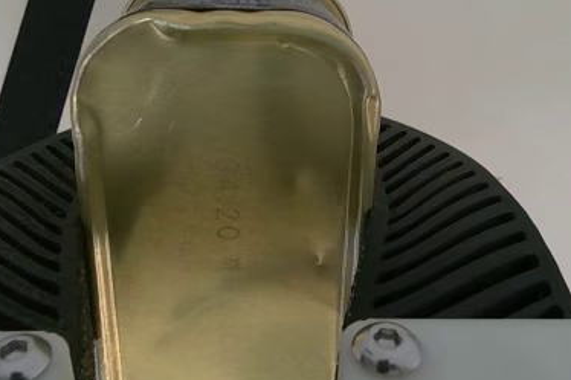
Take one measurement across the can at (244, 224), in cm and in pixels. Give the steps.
True size ≈ 4.3 cm
Edge pixels: (88, 227), (361, 222)
Apparent size = √((361 − 88)² + (227 − 222)²) = 273 px
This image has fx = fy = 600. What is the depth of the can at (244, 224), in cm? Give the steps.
Depth = focal length × true size ÷ apparent size = 600 × 4.3 ÷ 273 = 9.5 cm
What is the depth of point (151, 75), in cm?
8.9
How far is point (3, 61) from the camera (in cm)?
23.7
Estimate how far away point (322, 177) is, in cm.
9.4
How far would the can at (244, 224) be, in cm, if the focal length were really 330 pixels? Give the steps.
Depth = focal length × true size ÷ apparent size = 330 × 4.3 ÷ 273 = 5.2 cm
